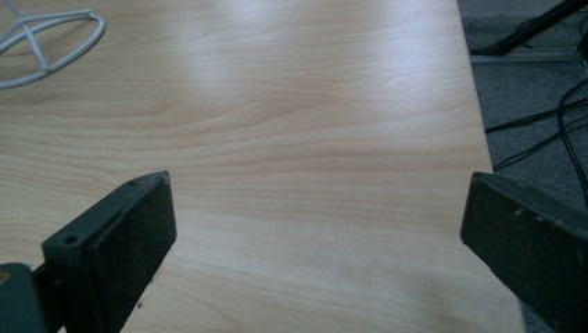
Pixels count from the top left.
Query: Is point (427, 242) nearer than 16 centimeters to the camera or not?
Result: Yes.
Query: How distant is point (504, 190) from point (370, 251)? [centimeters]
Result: 6.4 centimeters.
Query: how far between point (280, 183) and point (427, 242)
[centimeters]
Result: 7.5 centimeters.
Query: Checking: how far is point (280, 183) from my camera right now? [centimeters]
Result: 16.0 centimeters.
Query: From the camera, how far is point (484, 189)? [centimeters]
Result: 8.4 centimeters.
